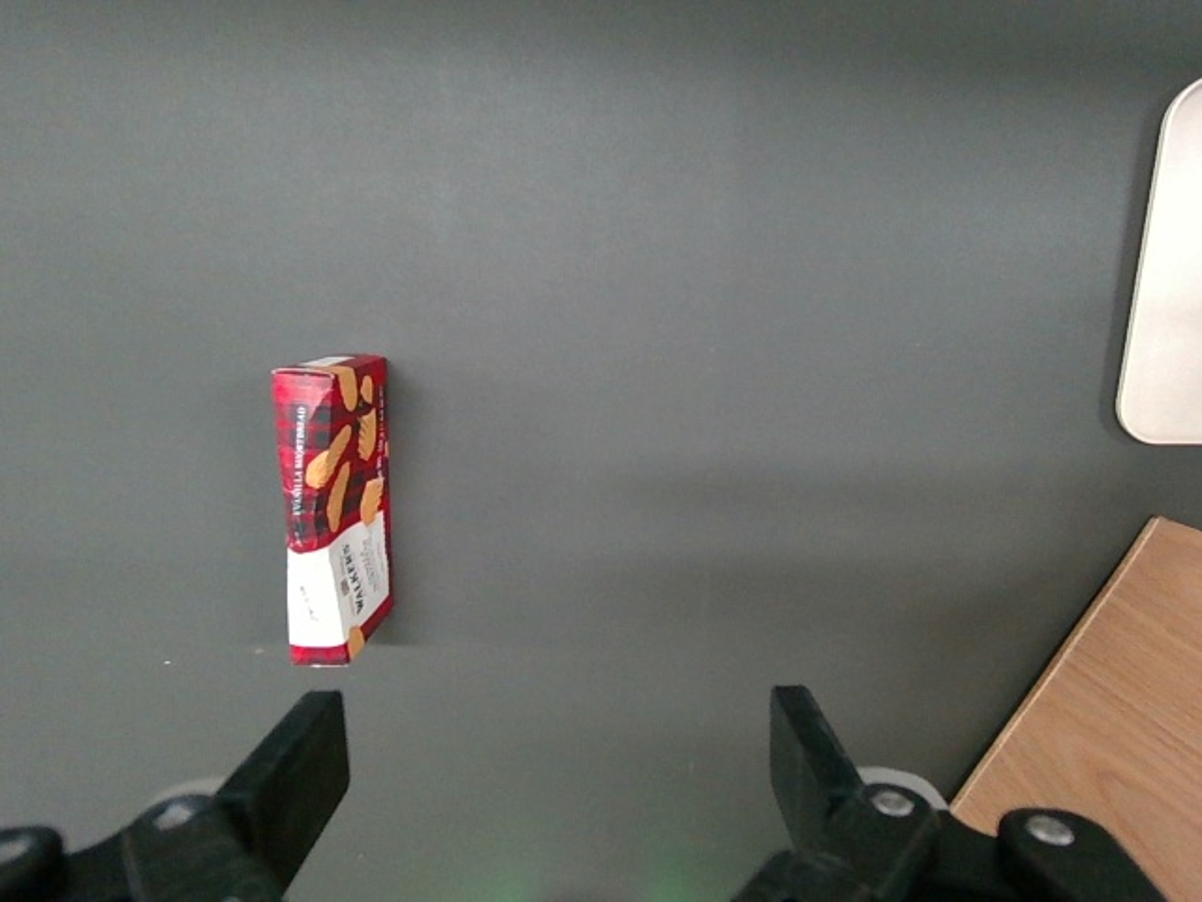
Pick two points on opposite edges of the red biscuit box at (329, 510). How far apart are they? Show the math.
Physical size ~ 7.4 cm
Edge pixels: (285, 511), (386, 509)
Size in the image = sqrt((386 - 285)**2 + (511 - 509)**2) = 101 px
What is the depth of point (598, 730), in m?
0.611
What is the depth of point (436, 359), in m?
0.534
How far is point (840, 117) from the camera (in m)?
0.500
